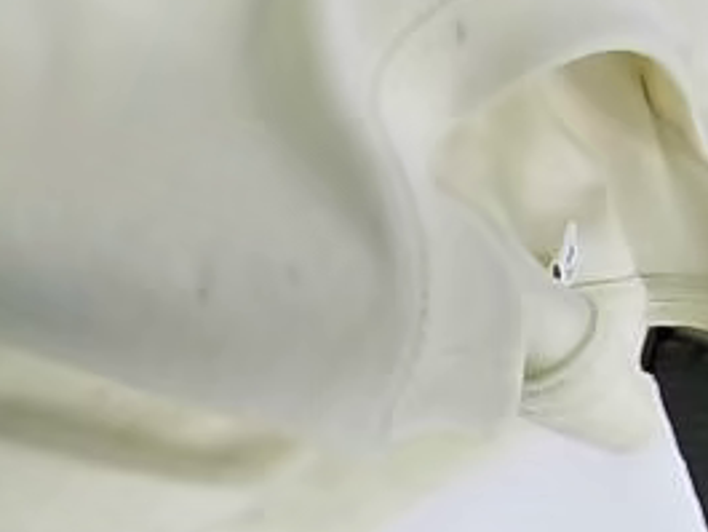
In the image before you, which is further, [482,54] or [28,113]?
[482,54]

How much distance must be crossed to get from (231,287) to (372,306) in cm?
2.0

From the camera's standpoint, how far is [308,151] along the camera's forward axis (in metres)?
0.102

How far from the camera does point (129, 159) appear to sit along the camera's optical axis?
0.303 feet

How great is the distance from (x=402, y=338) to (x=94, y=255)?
0.043 metres

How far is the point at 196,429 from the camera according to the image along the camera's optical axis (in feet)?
0.340

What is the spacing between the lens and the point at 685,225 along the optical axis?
0.182 metres

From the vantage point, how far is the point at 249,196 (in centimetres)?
9.9

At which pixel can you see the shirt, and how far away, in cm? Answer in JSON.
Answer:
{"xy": [78, 6], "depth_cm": 9.1}

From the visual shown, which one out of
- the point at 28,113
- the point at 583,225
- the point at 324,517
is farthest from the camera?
the point at 583,225

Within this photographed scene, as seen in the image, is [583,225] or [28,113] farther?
[583,225]

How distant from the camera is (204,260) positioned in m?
0.096

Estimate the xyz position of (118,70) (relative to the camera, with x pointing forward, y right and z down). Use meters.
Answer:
(0.093, -0.028, -0.023)

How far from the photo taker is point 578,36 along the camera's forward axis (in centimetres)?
13.3

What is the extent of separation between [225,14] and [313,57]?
0.040 feet

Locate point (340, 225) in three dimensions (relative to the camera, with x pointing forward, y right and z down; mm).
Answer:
(103, -2, -5)

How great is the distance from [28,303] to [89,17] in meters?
0.034

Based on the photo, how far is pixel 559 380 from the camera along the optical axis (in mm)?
161
